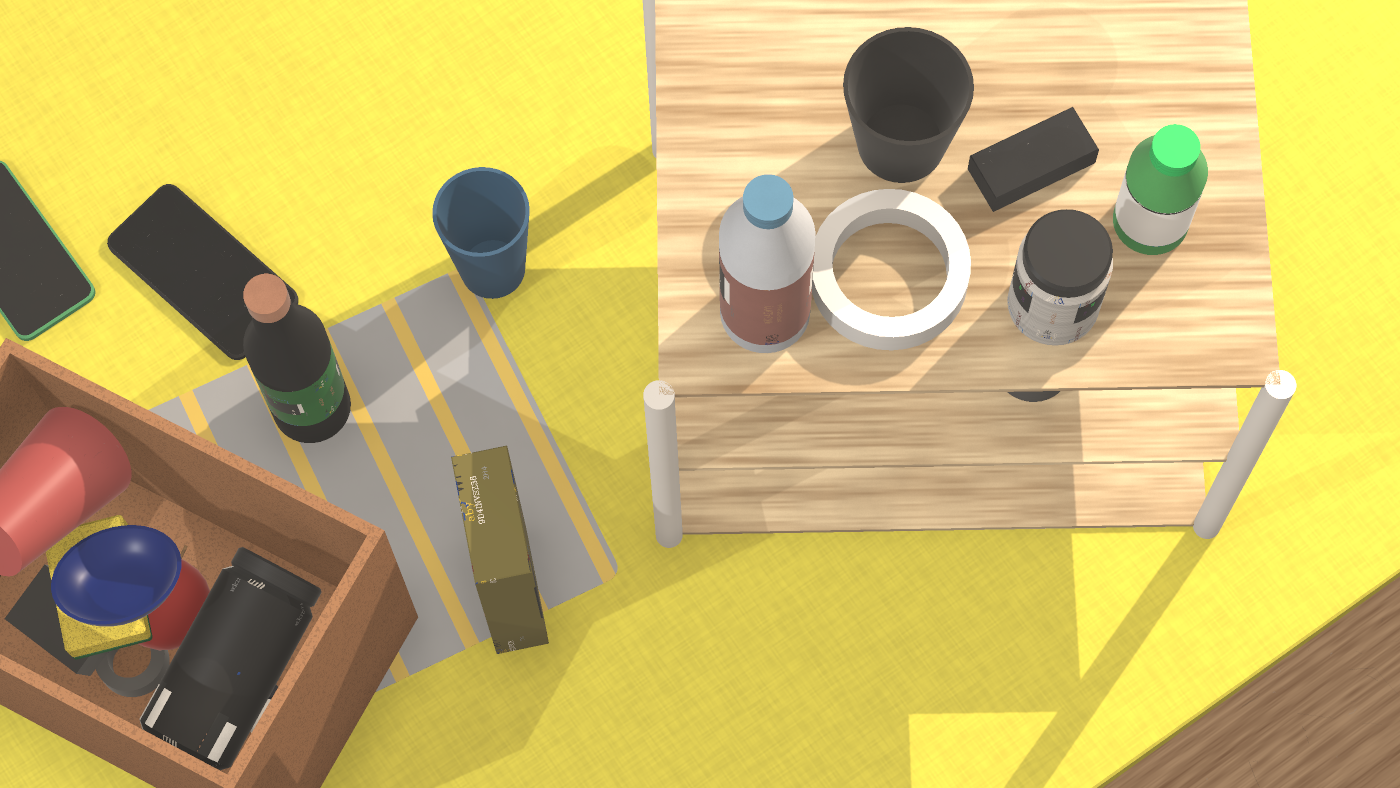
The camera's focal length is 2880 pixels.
Prompt: Any idea how far the block at (1033, 159) is from the bottle at (293, 363)?
[A] 0.3 metres
[B] 0.5 metres
Response: [B]

Prompt: Roughly how far is the surface at (82, 654) from the box at (499, 549) in the actual scene?
[A] 0.9 metres
[B] 0.2 metres
[C] 0.3 metres
[D] 0.5 metres
Response: [C]

Prompt: Tell me how far into the scene the cup at (906, 101) sits, measured from the camera.
[A] 3.2 metres
[B] 1.1 metres
[C] 5.4 metres
[D] 1.9 metres
Response: [D]

